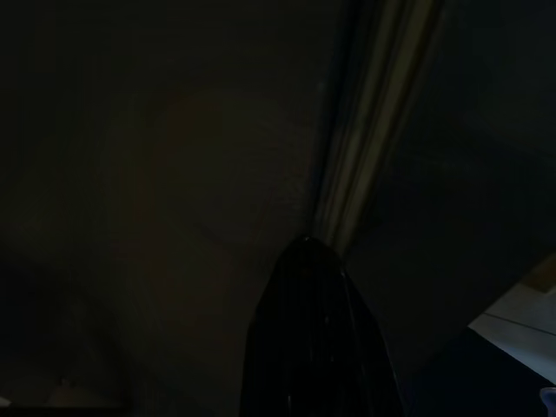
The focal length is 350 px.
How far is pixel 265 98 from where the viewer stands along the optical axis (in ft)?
0.272

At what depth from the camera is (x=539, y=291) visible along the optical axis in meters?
0.940

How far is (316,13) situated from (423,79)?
0.088 ft

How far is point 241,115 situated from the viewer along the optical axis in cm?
8.7

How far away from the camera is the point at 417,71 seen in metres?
0.074

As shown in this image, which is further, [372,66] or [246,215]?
[246,215]

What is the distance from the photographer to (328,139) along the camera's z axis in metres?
0.084

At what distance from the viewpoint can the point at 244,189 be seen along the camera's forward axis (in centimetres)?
10.0

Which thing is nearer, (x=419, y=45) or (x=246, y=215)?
(x=419, y=45)

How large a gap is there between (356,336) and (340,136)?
0.145 feet

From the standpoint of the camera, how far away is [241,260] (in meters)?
0.118

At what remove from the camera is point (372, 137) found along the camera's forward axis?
0.081 meters

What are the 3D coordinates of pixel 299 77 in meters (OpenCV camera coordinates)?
(0.005, -0.029, 0.078)

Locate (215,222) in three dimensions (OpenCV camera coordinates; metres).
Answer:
(-0.020, 0.004, 0.111)

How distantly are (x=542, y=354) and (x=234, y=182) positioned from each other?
1053 millimetres

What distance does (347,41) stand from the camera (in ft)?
0.235

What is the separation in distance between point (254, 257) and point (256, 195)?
25mm

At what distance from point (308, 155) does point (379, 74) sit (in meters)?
0.025

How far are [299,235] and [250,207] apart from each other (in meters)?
0.016

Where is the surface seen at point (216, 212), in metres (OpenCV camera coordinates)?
(-0.019, 0.001, 0.108)
